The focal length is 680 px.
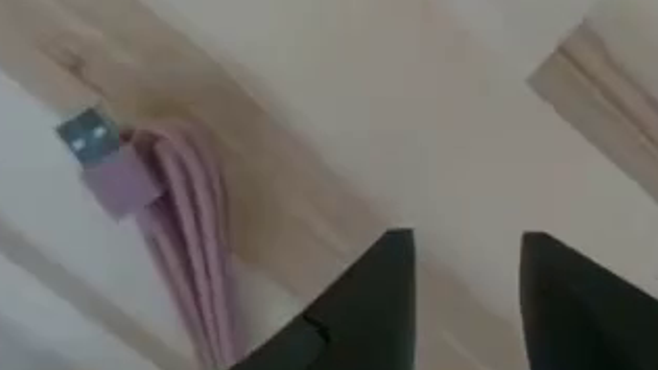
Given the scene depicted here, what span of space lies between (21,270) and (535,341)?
0.175 metres

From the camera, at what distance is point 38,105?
0.660 feet

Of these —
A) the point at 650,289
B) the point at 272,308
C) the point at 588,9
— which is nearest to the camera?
the point at 588,9

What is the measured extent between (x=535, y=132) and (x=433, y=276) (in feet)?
0.171

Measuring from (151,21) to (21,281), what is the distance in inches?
3.64

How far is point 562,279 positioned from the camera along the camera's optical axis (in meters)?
0.084

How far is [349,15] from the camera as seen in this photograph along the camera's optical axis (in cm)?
17.9

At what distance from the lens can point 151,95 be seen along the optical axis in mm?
195

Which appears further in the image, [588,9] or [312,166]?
[312,166]

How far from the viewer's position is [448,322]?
0.672ft

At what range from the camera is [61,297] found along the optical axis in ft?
0.727

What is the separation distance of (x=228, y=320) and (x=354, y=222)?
0.047 m

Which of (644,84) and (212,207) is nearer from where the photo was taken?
(644,84)

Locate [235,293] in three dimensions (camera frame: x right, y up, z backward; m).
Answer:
(-0.027, -0.032, -0.210)

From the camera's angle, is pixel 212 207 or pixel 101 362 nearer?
pixel 212 207

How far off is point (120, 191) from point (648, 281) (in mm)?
150

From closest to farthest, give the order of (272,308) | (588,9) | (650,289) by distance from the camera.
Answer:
1. (588,9)
2. (650,289)
3. (272,308)

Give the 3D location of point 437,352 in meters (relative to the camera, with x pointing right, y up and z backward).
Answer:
(0.034, -0.051, -0.209)

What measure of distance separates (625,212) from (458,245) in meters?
0.048

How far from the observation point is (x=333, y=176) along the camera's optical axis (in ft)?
0.639

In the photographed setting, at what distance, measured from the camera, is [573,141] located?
181 mm

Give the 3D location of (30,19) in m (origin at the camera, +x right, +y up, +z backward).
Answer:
(-0.081, 0.045, -0.193)

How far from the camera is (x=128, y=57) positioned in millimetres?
192
